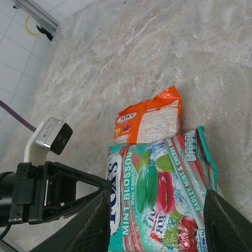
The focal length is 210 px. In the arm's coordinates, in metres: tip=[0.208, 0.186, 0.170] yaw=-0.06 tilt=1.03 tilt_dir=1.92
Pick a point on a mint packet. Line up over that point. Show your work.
Mint packet: at (159, 194)
Going straight down, the gripper lands at: (242, 214)
Gap right in the picture ~ -0.066 m
Gap up in the picture ~ 0.019 m
Picture right, in the arm's axes = (cos(yaw), sin(yaw)) = (cos(-0.06), sin(-0.06)) = (0.998, -0.060)
Picture up, in the arm's axes = (-sin(yaw), cos(yaw)) = (0.060, 0.998)
Move = gap right * picture right + gap up * picture up = -0.066 * (0.998, -0.060) + 0.019 * (0.060, 0.998) = (-0.065, 0.023) m
New position = tip + move = (0.208, 0.186) + (-0.065, 0.023) = (0.143, 0.209) m
Distance to move = sqrt((-0.065)**2 + 0.023**2) = 0.069 m
Lined up before the move (within 0.02 m)? 0.069 >= 0.02, so no
